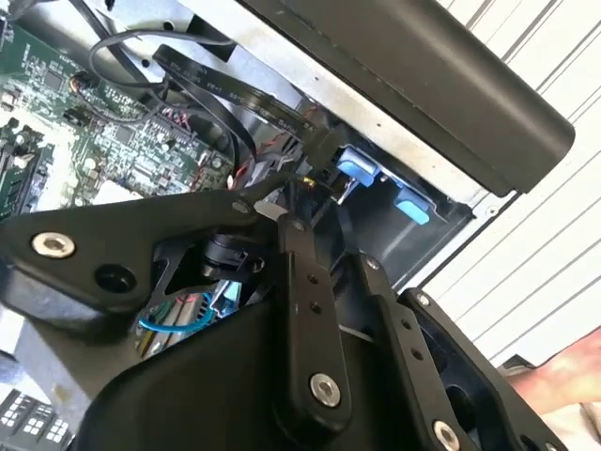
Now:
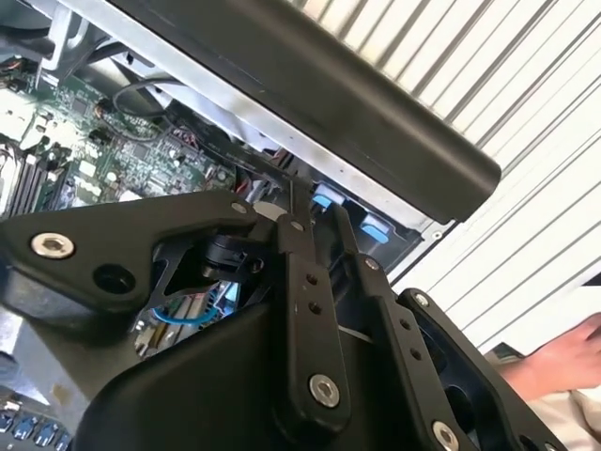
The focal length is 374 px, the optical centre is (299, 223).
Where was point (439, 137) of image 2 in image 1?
[502, 85]
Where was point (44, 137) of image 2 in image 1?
[12, 119]
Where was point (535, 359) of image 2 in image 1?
[547, 369]
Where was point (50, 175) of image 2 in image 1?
[17, 160]
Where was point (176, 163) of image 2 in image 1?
[164, 147]
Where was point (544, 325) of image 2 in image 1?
[556, 332]
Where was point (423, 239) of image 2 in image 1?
[474, 216]
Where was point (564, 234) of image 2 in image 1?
[592, 229]
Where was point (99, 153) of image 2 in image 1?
[75, 137]
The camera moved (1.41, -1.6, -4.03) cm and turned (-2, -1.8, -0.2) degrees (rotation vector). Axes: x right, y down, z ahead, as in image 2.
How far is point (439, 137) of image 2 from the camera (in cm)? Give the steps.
Match in image 1: (502, 85)
Lens distortion: small
Corrected for the turn = (502, 85) rotated by (2, 1.8, 0.2) degrees = (521, 68)
Parallax in x = 521 - 439 = 82 px
Pixels from centre = 521 - 299 = 222 px
Depth = (focal length * move right - pixels from centre * move ahead) / parallax = (374 * 1.41 - 222 * (-4.03)) / 82 = (527.34 - (-894.66)) / 82 = 1422 / 82 = 17.3 cm
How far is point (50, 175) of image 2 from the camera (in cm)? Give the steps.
Match in image 1: (17, 160)
Lens distortion: small
Corrected for the turn = (17, 160) rotated by (2, 1.8, 0.2) degrees = (34, 147)
Parallax in y = 147 - 175 = -28 px
Pixels from centre = 147 - 223 = -76 px
Depth = (focal length * move down - pixels from centre * move ahead) / parallax = (374 * (-1.6) - (-76) * (-4.03)) / (-28) = (-598.4 - 306.28) / (-28) = -904.68 / (-28) = 32.3 cm
